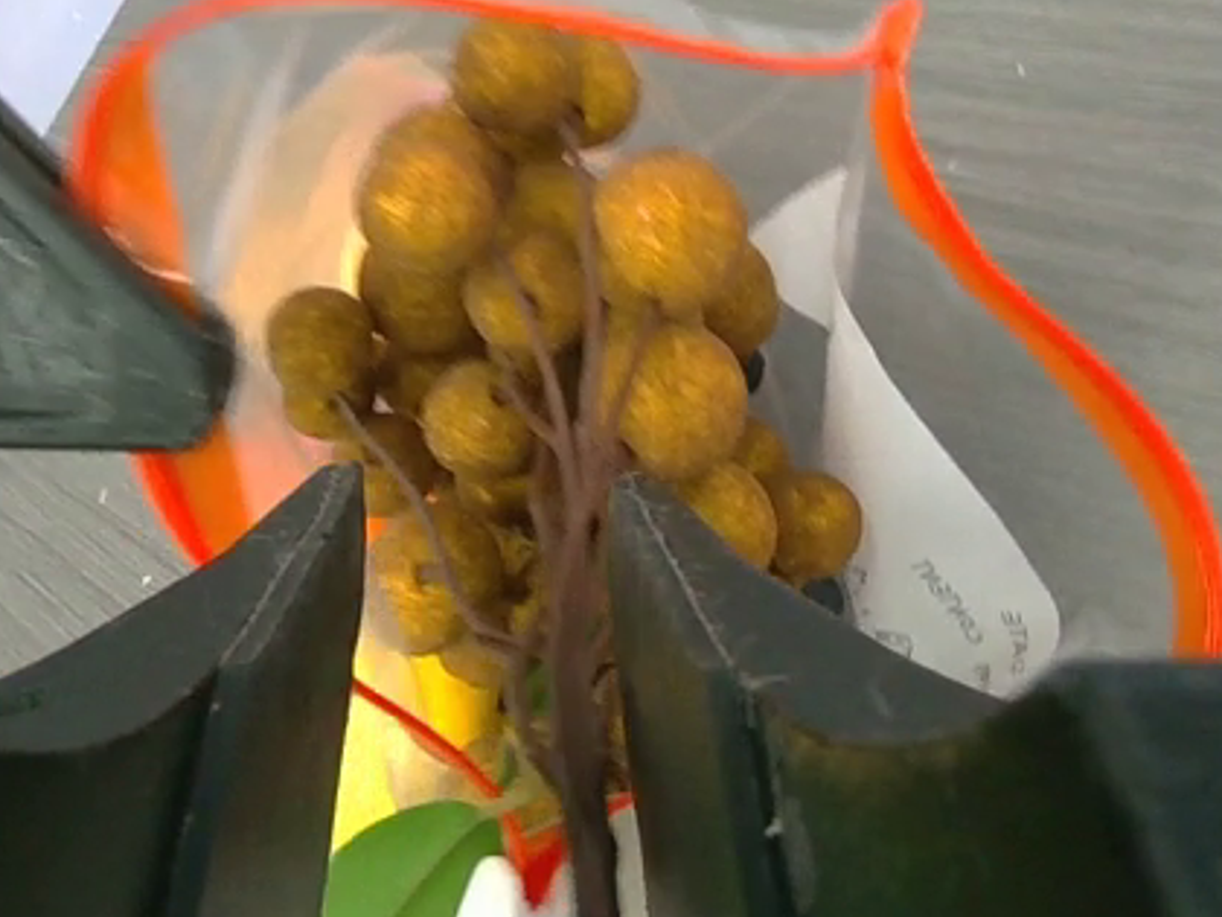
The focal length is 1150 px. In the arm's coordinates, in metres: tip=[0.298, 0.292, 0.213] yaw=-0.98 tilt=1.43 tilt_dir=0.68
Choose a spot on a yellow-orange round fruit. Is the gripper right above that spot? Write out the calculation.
Yellow-orange round fruit: pixel (667, 211)
Spot straight below the gripper: (890, 750)
Gap right in the picture ≈ 0.026 m, after correcting for the viewing angle (in raw pixels, the point is left of the landing spot)
Gap up in the picture ≈ 0.042 m
Picture right, in the arm's axes = (cos(yaw), sin(yaw)) = (cos(-0.98), sin(-0.98)) = (0.557, -0.830)
Picture up, in the arm's axes = (-sin(yaw), cos(yaw)) = (0.830, 0.557)
Move = gap right * picture right + gap up * picture up = 0.026 * (0.557, -0.830) + 0.042 * (0.830, 0.557) = (0.049, 0.002) m
Goal = tip + move = (0.298, 0.292) + (0.049, 0.002) = (0.347, 0.294) m
Length of the move = sqrt(0.049^2 + 0.002^2) = 0.049 m
Lined up (within 0.02 m)? 0.049 >= 0.02, so no
